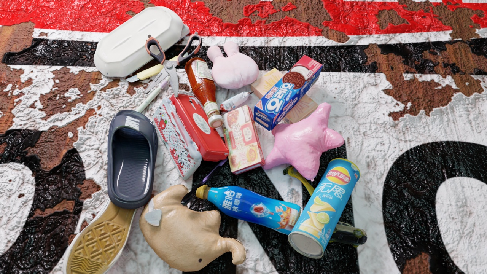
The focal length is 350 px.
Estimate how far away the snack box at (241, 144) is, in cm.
80.6
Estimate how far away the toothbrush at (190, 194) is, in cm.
74.3
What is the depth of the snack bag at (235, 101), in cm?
86.1
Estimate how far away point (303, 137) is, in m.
0.726
